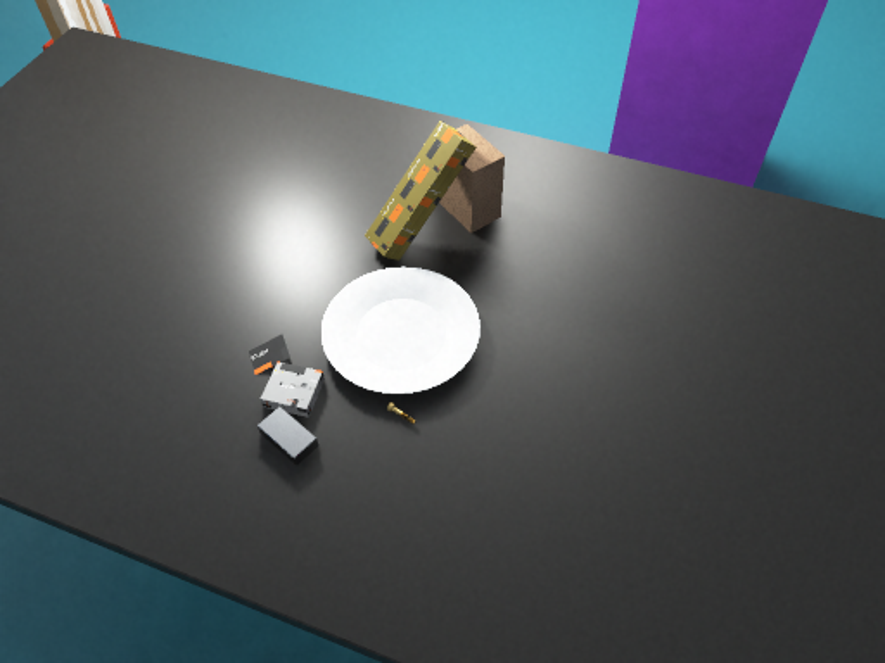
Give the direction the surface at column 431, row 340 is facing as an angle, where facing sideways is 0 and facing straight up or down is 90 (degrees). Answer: about 90 deg
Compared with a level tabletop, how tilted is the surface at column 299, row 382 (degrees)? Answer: about 1 deg
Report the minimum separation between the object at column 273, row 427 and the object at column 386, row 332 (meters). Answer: about 0.085 meters
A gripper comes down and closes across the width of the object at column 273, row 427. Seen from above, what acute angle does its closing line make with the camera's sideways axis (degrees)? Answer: about 47 deg
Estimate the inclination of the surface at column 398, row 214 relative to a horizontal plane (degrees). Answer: about 46 deg
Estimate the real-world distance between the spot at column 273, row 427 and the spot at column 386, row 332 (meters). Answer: about 0.206 meters
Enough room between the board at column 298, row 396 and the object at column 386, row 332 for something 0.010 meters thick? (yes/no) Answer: yes
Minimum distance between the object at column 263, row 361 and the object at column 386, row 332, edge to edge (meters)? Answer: about 0.045 meters
